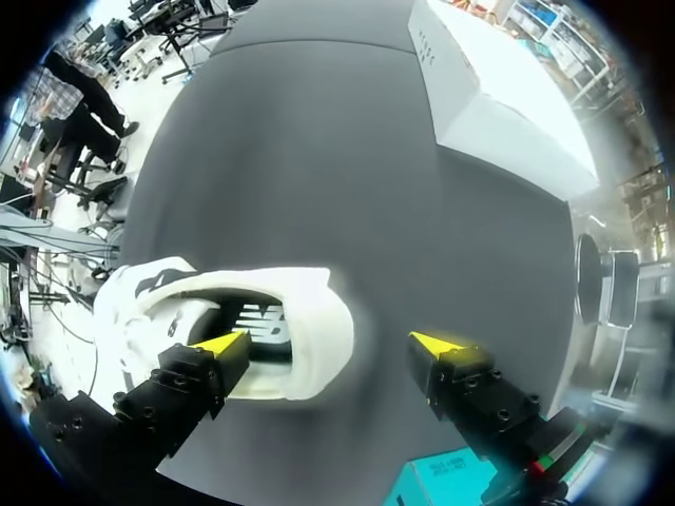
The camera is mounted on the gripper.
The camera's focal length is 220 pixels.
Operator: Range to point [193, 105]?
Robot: 0.226 metres or so.
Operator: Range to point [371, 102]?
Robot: 0.224 metres or so.
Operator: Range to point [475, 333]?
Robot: 0.191 metres or so.
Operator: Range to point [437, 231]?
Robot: 0.204 metres or so.
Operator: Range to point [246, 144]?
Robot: 0.214 metres or so.
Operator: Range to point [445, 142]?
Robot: 0.211 metres or so.
